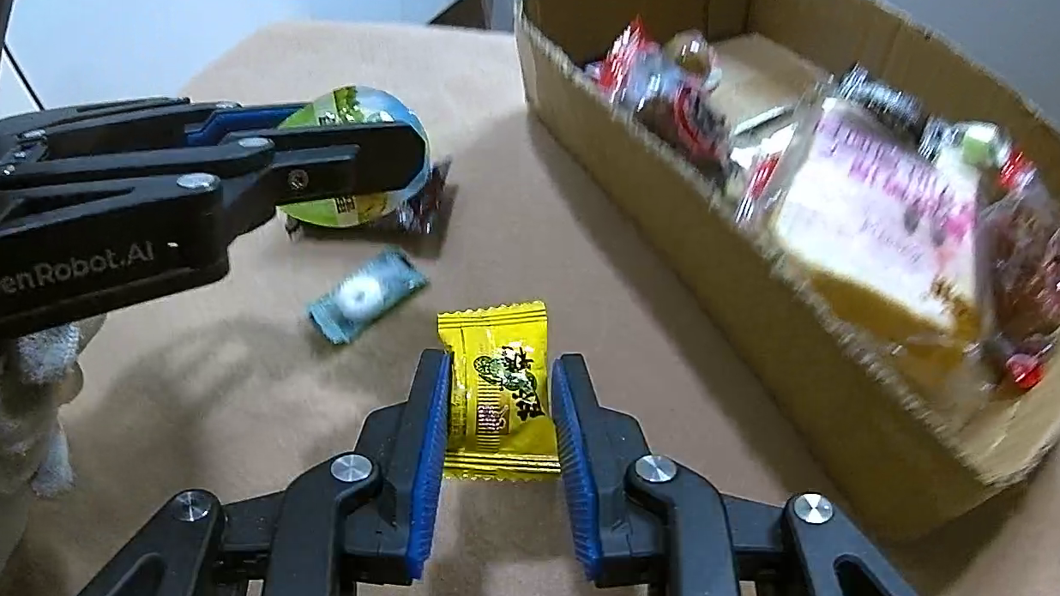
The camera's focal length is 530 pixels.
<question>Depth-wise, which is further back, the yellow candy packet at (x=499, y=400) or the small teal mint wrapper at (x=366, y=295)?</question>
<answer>I'd go with the small teal mint wrapper.</answer>
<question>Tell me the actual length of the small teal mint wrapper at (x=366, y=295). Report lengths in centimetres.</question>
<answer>About 4.7 cm, I think.</answer>
